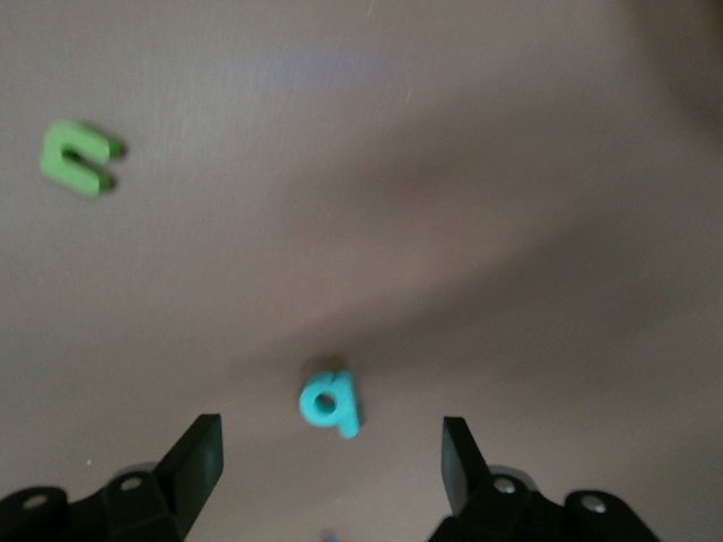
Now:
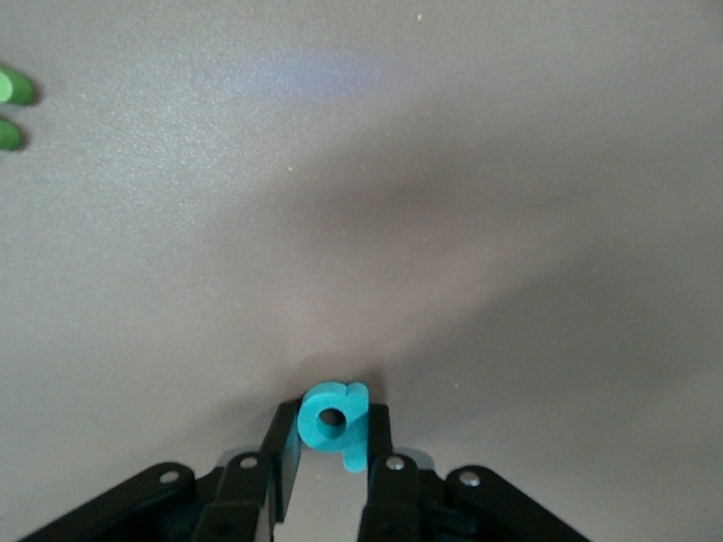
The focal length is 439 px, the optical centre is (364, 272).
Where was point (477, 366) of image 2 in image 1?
[453, 352]
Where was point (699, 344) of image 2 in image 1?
[630, 339]
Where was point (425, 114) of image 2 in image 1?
[413, 161]
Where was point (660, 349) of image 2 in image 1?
[598, 342]
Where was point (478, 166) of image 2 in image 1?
[454, 201]
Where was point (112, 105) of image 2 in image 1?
[174, 154]
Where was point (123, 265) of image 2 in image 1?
[182, 273]
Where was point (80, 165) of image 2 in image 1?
[150, 198]
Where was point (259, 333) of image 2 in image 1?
[284, 325]
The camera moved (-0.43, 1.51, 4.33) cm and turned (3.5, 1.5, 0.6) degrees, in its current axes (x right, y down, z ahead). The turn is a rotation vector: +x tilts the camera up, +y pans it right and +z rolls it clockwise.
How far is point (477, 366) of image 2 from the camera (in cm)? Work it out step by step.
Match in image 1: (453, 352)
Lens distortion: small
Corrected for the turn = (453, 352) rotated by (-3.5, -1.5, -0.6) degrees = (443, 379)
Disparity in x = 443 - 477 = -34 px
Pixels from centre = 443 - 364 = 79 px
Depth = (focal length * move right - pixels from centre * move ahead) / disparity = (439 * (-0.43) - 79 * 4.33) / (-34) = (-188.77 - 342.07) / (-34) = -530.84 / (-34) = 15.6 cm
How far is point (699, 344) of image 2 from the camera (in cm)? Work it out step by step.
Match in image 1: (630, 339)
Lens distortion: small
Corrected for the turn = (630, 339) rotated by (-3.5, -1.5, -0.6) degrees = (618, 363)
Disparity in x = 618 - 699 = -81 px
Pixels from centre = 618 - 364 = 254 px
Depth = (focal length * move right - pixels from centre * move ahead) / disparity = (439 * (-0.43) - 254 * 4.33) / (-81) = (-188.77 - 1099.82) / (-81) = -1288.59 / (-81) = 15.9 cm
